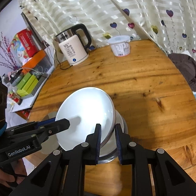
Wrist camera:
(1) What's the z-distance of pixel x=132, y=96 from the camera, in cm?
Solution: 25.8
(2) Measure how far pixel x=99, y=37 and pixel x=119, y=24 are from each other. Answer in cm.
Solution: 17.7
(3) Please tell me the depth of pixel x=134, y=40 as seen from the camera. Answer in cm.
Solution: 56.2
